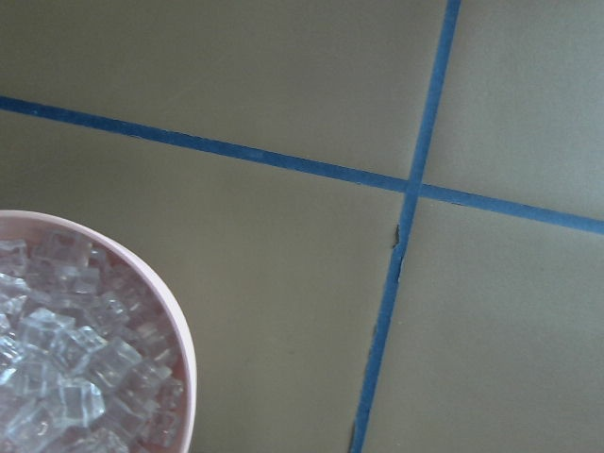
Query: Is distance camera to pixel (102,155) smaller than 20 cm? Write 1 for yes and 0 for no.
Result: 0
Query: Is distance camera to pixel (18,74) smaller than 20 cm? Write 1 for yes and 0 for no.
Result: 0
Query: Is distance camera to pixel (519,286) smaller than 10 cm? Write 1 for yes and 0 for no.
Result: 0
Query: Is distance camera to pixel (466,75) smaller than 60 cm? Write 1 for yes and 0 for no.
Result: 1
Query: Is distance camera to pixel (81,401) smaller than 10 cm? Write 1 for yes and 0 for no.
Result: 0
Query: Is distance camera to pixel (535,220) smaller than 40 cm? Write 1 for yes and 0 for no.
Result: 1
